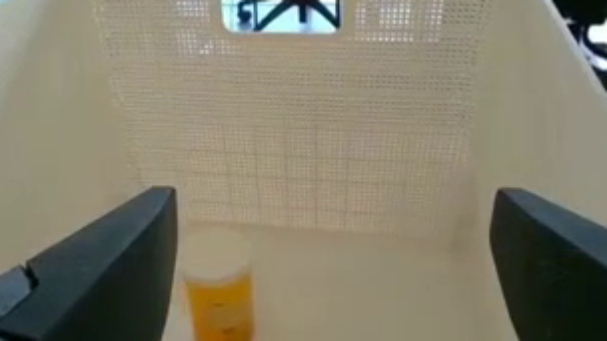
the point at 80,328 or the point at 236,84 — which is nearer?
the point at 80,328

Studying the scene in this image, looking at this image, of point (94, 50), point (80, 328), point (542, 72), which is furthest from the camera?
point (94, 50)

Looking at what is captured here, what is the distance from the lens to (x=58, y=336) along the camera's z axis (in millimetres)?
64

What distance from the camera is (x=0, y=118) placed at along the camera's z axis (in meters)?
0.340

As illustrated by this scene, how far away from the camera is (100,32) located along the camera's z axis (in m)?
0.417

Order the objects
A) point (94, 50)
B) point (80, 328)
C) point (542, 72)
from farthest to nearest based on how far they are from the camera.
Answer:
point (94, 50) → point (542, 72) → point (80, 328)

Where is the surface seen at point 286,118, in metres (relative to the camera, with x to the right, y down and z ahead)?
(-0.012, -0.036, 0.439)

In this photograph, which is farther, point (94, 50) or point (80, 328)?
point (94, 50)

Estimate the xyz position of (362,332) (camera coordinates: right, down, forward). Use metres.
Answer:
(0.036, 0.100, 0.418)

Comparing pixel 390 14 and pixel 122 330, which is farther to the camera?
pixel 390 14

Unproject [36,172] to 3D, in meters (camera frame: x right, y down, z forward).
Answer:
(-0.158, 0.001, 0.375)

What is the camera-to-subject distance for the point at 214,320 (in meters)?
0.392

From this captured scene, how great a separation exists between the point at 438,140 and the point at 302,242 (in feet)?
0.406

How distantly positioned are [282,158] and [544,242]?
372 millimetres

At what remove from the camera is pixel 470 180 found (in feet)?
1.492

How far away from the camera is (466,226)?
18.56 inches

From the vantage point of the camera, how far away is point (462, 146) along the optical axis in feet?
1.455

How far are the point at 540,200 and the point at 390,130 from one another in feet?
1.120

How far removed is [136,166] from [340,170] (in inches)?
5.84

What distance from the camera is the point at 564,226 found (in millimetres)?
91

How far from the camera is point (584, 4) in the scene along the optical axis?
59.2 cm

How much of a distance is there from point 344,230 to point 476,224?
0.312ft

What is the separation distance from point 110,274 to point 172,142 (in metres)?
0.385
